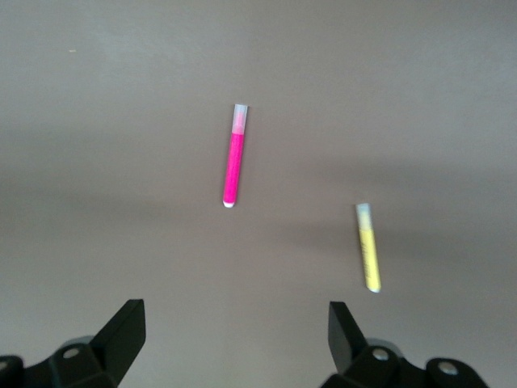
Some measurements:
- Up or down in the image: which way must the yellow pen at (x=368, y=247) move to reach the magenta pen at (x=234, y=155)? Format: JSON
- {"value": "up"}
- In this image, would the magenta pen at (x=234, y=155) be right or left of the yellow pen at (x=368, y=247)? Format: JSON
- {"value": "left"}
